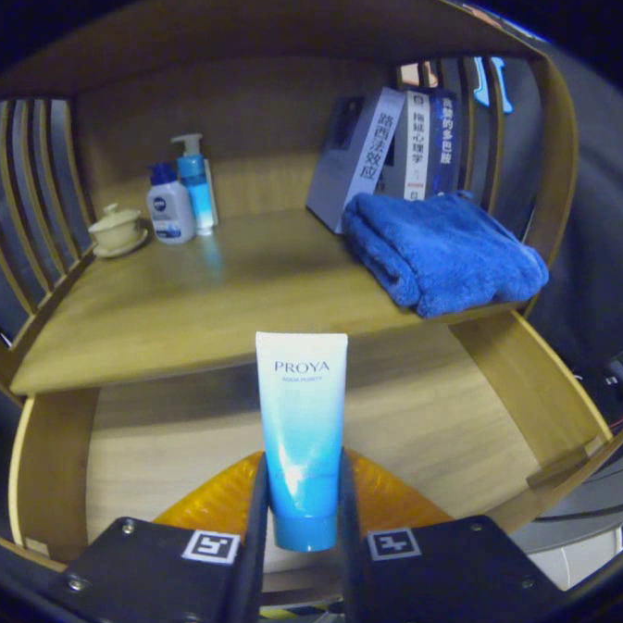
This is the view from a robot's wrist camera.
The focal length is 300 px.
Left or right: which way does the tube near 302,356 travel to reach the blue towel near 450,262 in this shot?
right

Quick check: is the tube more than 0.081 meters wide?
no

To land on the blue towel near 450,262, should the tube move up or down on screen?
up

Suppose the blue towel near 450,262 doesn't move. Would the tube have to travel farther from the camera or closer to the camera to reach it?
farther

